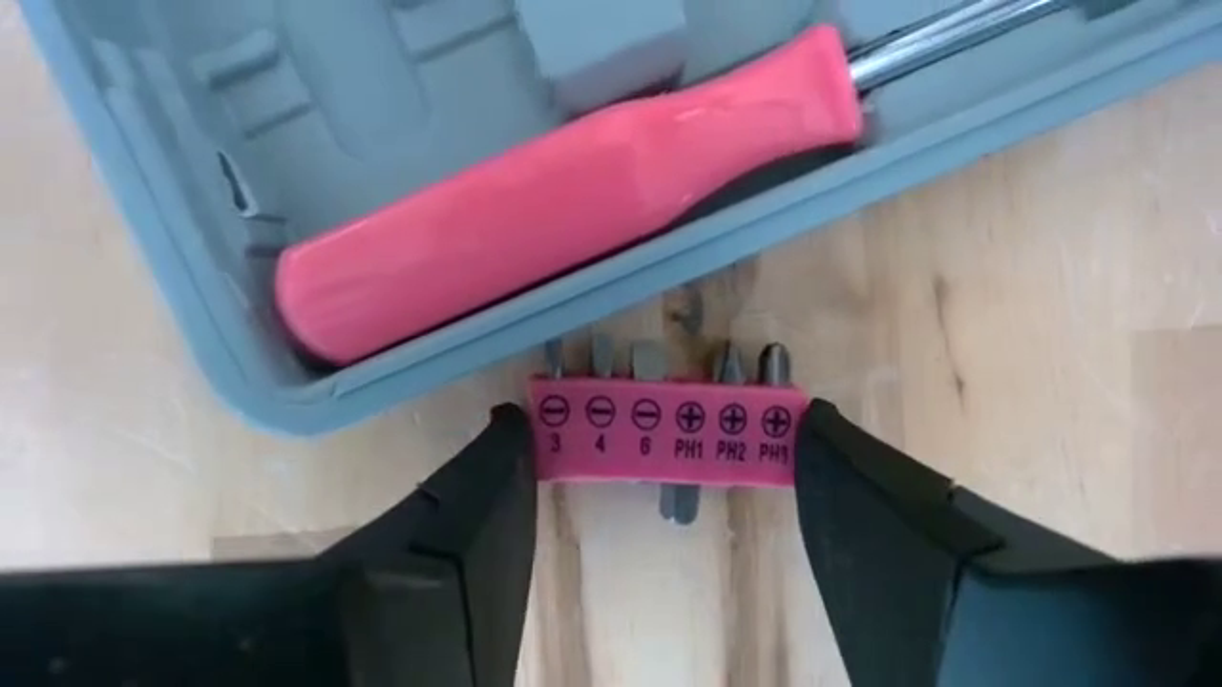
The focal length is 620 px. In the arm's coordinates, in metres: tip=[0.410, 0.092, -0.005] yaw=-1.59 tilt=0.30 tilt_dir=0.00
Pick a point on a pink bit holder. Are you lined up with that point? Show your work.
Pink bit holder: pixel (625, 430)
Where the gripper would land: (670, 450)
Error right in the image ≈ -0.008 m
Error up in the image ≈ 0.004 m
Image right, in the arm's axes = (cos(yaw), sin(yaw)) = (cos(-1.59), sin(-1.59)) = (-0.019, -1.000)
Image up, in the arm's axes = (-sin(yaw), cos(yaw)) = (1.000, -0.019)
Move = error right * image right + error up * image up = -0.008 * (-0.019, -1.000) + 0.004 * (1.000, -0.019) = (0.004, 0.008) m
New position = tip + move = (0.410, 0.092) + (0.004, 0.008) = (0.414, 0.100) m
Length of the move = sqrt(0.004^2 + 0.008^2) = 0.009 m
Lined up (within 0.02 m)? 0.009 < 0.02, so yes
